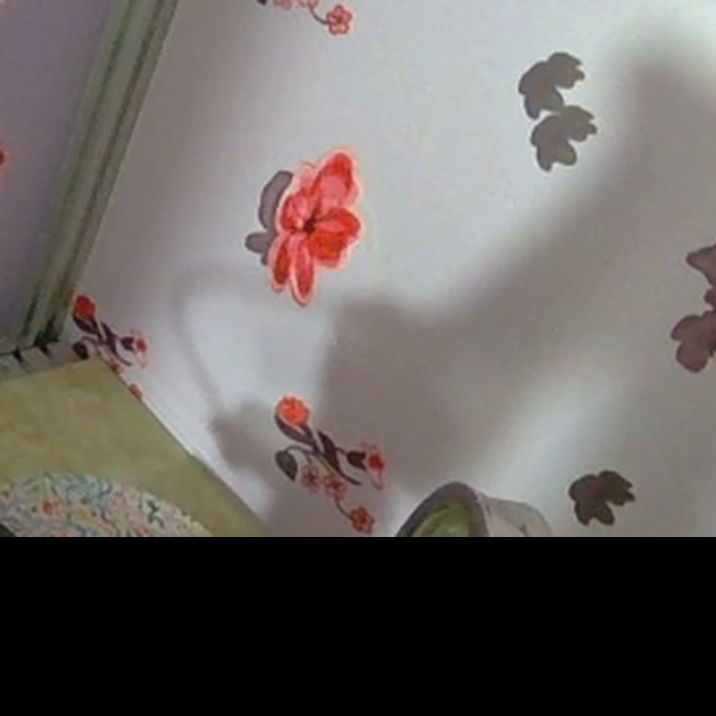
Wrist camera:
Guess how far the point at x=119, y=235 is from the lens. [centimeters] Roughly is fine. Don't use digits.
eighty-six centimetres
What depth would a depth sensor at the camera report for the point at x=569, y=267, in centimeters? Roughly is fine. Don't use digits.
sixty-three centimetres
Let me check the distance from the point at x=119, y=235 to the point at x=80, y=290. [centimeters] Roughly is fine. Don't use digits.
eight centimetres
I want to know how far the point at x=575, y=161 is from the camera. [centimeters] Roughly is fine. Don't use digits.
sixty-two centimetres
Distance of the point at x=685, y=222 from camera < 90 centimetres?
yep
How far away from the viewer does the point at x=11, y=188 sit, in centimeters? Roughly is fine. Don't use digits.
eighty-one centimetres
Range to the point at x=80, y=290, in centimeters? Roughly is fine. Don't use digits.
ninety centimetres
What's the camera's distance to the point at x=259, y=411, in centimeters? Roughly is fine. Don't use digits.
seventy-nine centimetres
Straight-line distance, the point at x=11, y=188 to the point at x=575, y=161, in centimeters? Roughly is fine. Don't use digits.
forty-five centimetres
